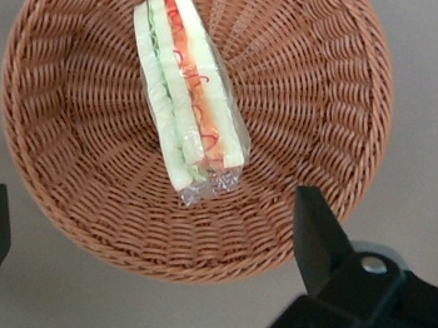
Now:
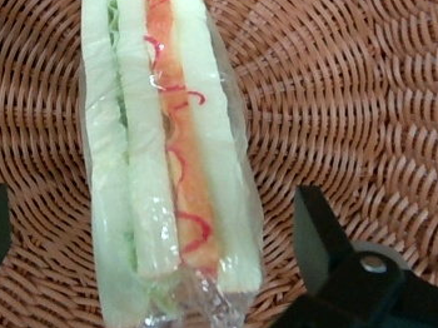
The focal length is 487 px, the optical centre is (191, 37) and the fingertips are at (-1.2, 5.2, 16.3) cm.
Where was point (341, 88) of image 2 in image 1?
[295, 65]
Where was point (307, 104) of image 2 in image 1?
[275, 77]
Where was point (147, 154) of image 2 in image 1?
[183, 109]
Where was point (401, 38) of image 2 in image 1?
[326, 29]
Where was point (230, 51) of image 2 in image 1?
[224, 51]
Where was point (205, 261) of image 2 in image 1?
[216, 154]
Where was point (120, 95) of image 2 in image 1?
[165, 82]
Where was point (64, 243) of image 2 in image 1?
[138, 181]
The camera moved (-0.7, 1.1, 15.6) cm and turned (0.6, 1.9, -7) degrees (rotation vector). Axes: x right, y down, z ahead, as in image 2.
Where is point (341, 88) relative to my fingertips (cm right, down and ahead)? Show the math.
Same point in image 1: (295, 65)
Lens distortion: small
Corrected for the turn = (295, 65) rotated by (-0.6, -1.9, 7) degrees = (274, 81)
Parallax in x = 274 - 341 = -67 px
Pixels from centre = 274 - 191 = 83 px
Depth = (focal length · move right - pixels from centre · move ahead) / parallax = (487 · (-0.7) - 83 · 15.6) / (-67) = (-340.9 - 1294.8) / (-67) = -1635.7 / (-67) = 24.4 cm
Right of the camera = (x - centre x) · depth / focal length = (341 - 191) · 24.4 / 487 = 7.5 cm
Down from the camera = (y - centre y) · depth / focal length = (88 - 37) · 24.4 / 487 = 2.6 cm
Offset = (right, down, depth) - fingertips = (7.5, 2.6, 24.4) - (-1.2, 5.2, 16.3) = (8.7, -2.6, 8.1) cm
Between the fingers? no
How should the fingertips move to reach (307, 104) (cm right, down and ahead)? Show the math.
Same point in image 1: (275, 77)
Lens distortion: small
Corrected for the turn = (275, 77) rotated by (-0.6, -1.9, 7) degrees = (253, 91)
Parallax in x = 253 - 307 = -54 px
Pixels from centre = 253 - 191 = 62 px
Depth = (focal length · move right - pixels from centre · move ahead) / parallax = (487 · (-0.7) - 62 · 15.6) / (-54) = (-340.9 - 967.2) / (-54) = -1308.1 / (-54) = 24.2 cm
Right of the camera = (x - centre x) · depth / focal length = (307 - 191) · 24.2 / 487 = 5.8 cm
Down from the camera = (y - centre y) · depth / focal length = (104 - 37) · 24.2 / 487 = 3.3 cm
Offset = (right, down, depth) - fingertips = (5.8, 3.3, 24.2) - (-1.2, 5.2, 16.3) = (7.0, -1.9, 7.9) cm
Between the fingers? no
